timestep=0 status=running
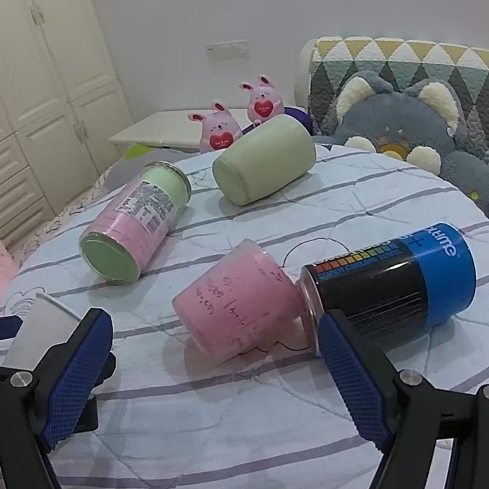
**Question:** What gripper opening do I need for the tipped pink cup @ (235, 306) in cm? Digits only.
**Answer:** 6.8

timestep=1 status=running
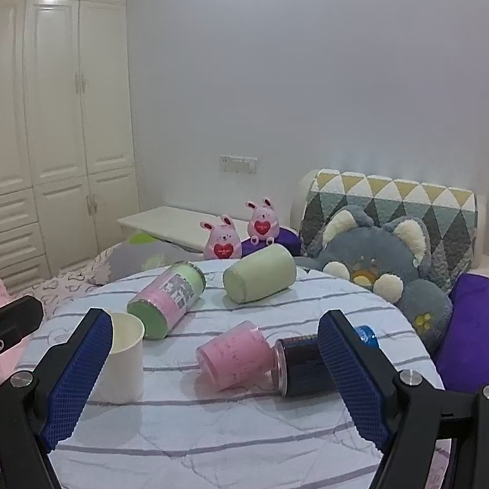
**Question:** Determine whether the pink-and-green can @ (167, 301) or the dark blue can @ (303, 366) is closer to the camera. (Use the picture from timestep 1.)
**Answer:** dark blue can

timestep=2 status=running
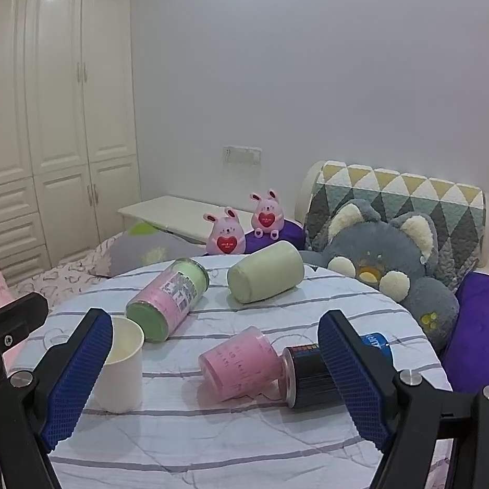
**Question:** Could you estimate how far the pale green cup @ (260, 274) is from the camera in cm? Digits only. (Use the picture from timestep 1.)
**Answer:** 49.5

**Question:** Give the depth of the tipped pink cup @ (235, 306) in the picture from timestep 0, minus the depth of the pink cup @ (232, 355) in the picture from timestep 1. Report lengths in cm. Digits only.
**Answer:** -13.0

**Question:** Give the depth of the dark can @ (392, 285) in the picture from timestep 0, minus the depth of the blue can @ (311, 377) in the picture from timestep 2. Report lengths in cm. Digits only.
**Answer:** -11.0

